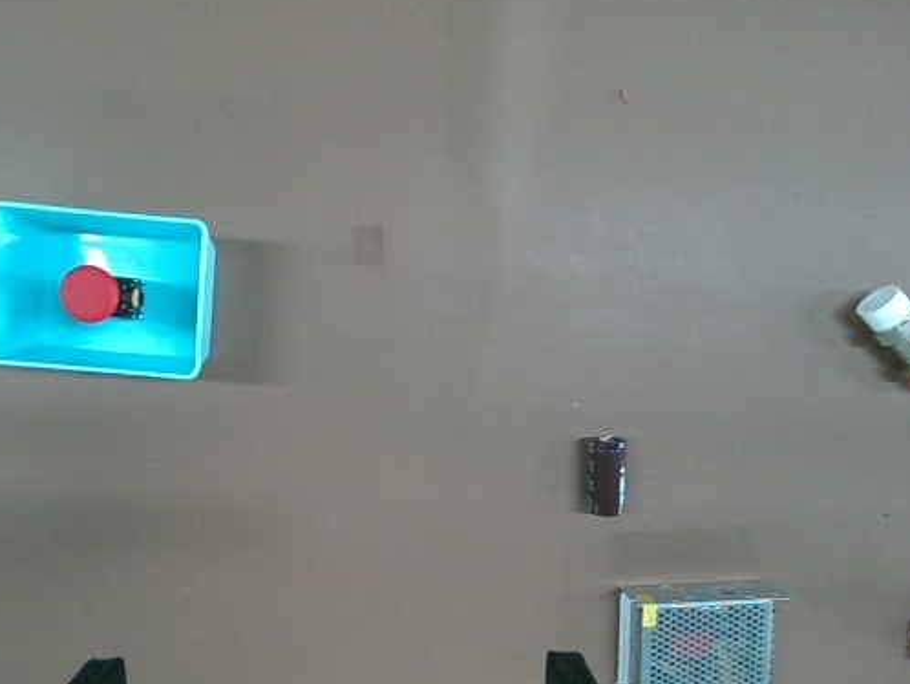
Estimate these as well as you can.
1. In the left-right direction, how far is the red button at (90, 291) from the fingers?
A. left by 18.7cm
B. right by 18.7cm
A
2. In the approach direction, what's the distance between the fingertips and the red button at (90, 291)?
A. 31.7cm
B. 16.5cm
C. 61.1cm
A
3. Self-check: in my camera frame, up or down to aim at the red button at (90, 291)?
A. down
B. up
B
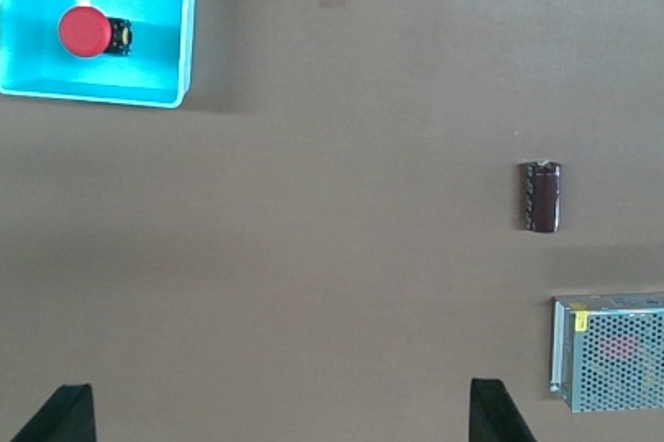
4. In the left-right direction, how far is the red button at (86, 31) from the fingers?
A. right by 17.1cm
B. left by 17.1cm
B
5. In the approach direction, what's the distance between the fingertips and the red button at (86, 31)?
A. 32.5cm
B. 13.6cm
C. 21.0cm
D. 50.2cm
A
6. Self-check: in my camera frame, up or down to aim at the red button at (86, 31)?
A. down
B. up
B
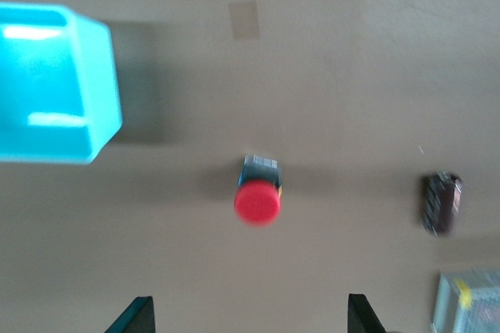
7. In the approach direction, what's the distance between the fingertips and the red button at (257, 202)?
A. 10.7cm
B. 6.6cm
A
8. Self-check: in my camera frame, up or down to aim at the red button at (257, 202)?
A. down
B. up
B
